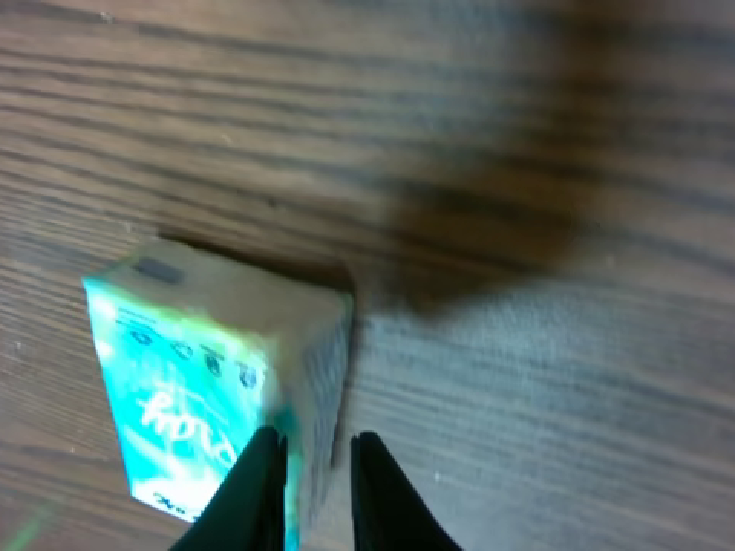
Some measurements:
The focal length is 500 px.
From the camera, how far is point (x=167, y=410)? Approximately 4.2in
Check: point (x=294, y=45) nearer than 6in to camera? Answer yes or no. Yes
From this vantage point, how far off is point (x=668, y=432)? Approximately 4.1in
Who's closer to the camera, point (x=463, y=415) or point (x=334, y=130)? Point (x=334, y=130)
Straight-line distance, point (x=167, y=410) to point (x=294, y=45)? Approximately 3.1in
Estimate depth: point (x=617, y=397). Approximately 4.1in
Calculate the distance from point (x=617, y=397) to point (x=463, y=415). Approximately 1.3in
